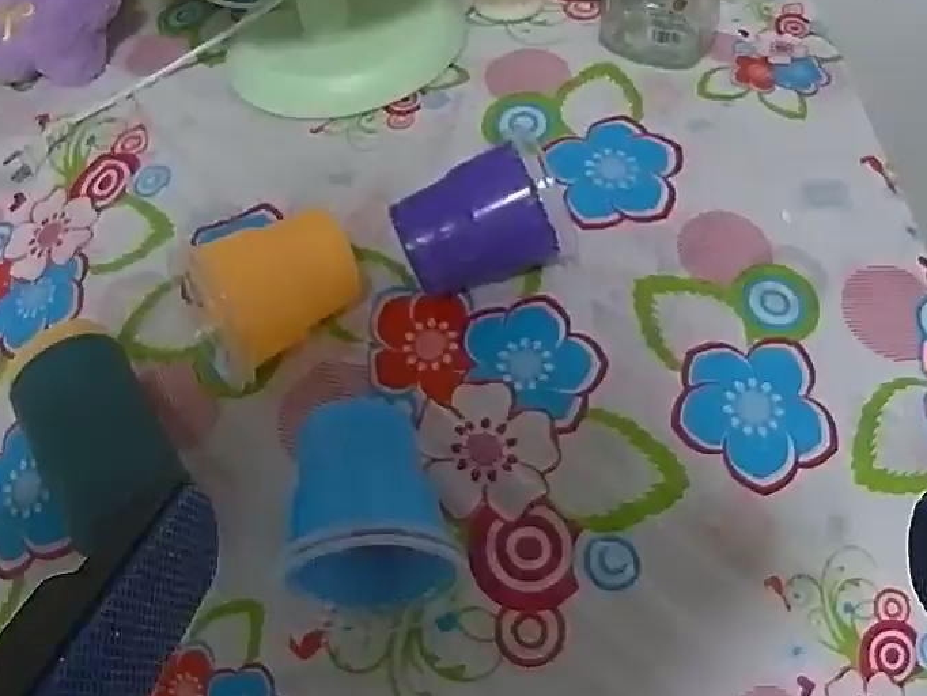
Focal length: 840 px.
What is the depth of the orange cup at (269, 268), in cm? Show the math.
True span ≈ 6.0 cm
Opposite edges: (252, 229), (301, 341)
Span in pixels = √((301 - 252)² + (341 - 229)²) = 122 px
Distance from the camera = focal length × true span / span in pixels = 840 × 6.0 / 122 = 41.3 cm
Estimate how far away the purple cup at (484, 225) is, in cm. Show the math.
True span ≈ 6.3 cm
Opposite edges: (461, 164), (504, 279)
Span in pixels = √((504 - 461)² + (279 - 164)²) = 123 px
Distance from the camera = focal length × true span / span in pixels = 840 × 6.3 / 123 = 43.0 cm
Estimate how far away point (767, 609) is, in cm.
33.6
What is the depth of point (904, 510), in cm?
36.5
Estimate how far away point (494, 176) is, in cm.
41.3
